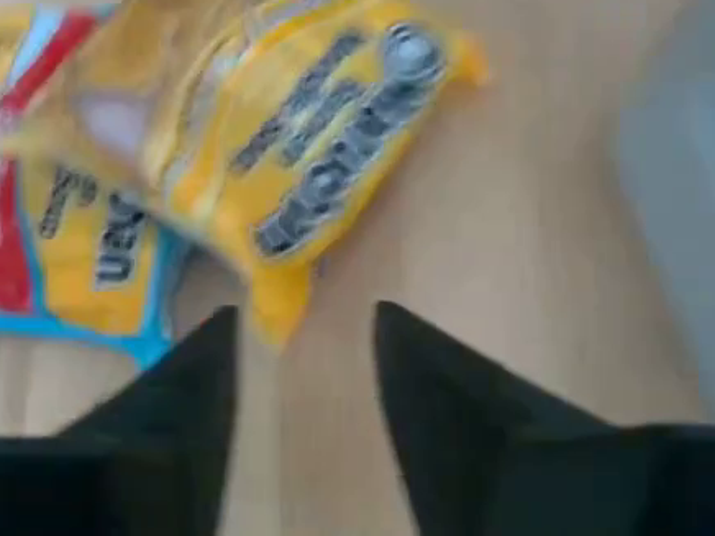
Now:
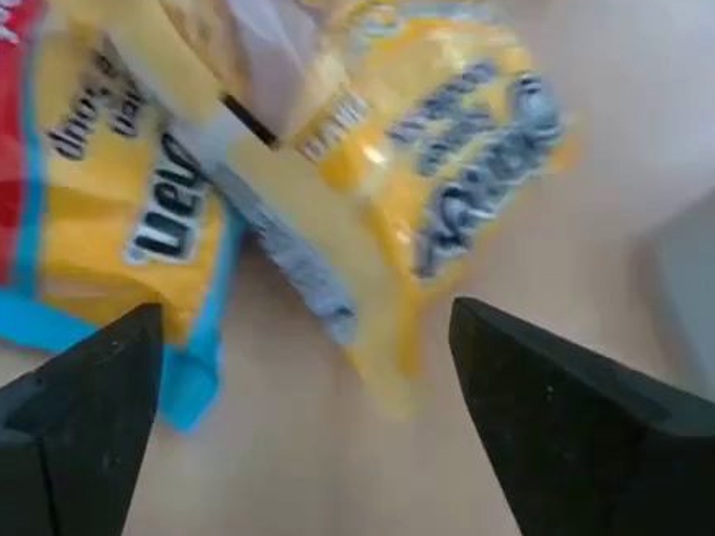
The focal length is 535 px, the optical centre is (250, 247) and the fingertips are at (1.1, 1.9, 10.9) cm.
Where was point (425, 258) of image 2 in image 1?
[287, 234]
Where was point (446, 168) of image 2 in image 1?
[313, 149]
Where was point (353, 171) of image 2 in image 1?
[191, 203]
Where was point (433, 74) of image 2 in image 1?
[288, 76]
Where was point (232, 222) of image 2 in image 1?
[163, 241]
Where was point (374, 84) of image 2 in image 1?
[223, 117]
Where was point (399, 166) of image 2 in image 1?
[259, 169]
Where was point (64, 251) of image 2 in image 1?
[58, 293]
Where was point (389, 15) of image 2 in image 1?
[237, 45]
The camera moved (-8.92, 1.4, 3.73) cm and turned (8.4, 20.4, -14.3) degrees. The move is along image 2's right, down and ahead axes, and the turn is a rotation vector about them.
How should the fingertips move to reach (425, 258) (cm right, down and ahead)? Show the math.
In image 1: (287, 234)
Lens distortion: small
Without the rotation = (287, 234) rotated by (-8.4, -20.4, 14.3) degrees = (85, 299)
Disparity in x = 85 − 425 = -340 px
Pixels from centre = 85 − 250 = -165 px
Depth = (focal length × move right − pixels from centre × move ahead) / disparity = (535 × (-8.92) − (-165) × 3.73) / (-340) = (-4772.2 − (-615.45)) / (-340) = -4156.75 / (-340) = 12.2 cm
Right of the camera = (x − centre x) × depth / focal length = (425 − 250) × 12.2 / 535 = 4.0 cm
Down from the camera = (y − centre y) × depth / focal length = (258 − 247) × 12.2 / 535 = 0.3 cm
From the fingertips = (right, down, depth) − fingertips = (4.0, 0.3, 12.2) − (1.1, 1.9, 10.9) = (2.9, -1.6, 1.3) cm
Between the fingers? no
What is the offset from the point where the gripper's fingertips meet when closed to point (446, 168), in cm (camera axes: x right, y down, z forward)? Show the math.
In image 1: (313, 149)
Lens distortion: small
Without the rotation = (313, 149) rotated by (-8.4, -20.4, 14.3) degrees = (135, 222)
Disparity in x = 135 − 446 = -311 px
Pixels from centre = 135 − 250 = -115 px
Depth = (focal length × move right − pixels from centre × move ahead) / disparity = (535 × (-8.92) − (-115) × 3.73) / (-311) = (-4772.2 − (-428.95)) / (-311) = -4343.25 / (-311) = 14.0 cm
Right of the camera = (x − centre x) × depth / focal length = (446 − 250) × 14.0 / 535 = 5.1 cm
Down from the camera = (y − centre y) × depth / focal length = (168 − 247) × 14.0 / 535 = -2.1 cm
From the fingertips = (right, down, depth) − fingertips = (5.1, -2.1, 14.0) − (1.1, 1.9, 10.9) = (4.0, -4.0, 3.1) cm
Between the fingers? no
